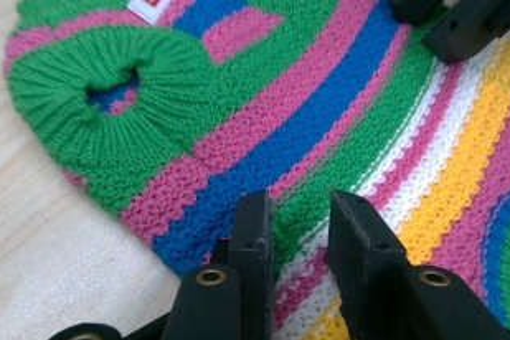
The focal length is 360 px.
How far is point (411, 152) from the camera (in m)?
0.12
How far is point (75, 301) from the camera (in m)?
0.10
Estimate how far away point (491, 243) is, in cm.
10.3
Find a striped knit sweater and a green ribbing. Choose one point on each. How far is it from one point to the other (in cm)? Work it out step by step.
Striped knit sweater: at (288, 96), depth ~ 11.8 cm
Green ribbing: at (114, 149), depth ~ 10.0 cm
Offset in the image plane ~ 5.3 cm
Depth offset = 11.8 - 10.0 = 1.8 cm
Distance = sqrt(offset in the image plane**2 + depth offset**2) = sqrt(5.3**2 + 1.8**2) = 5.6 cm
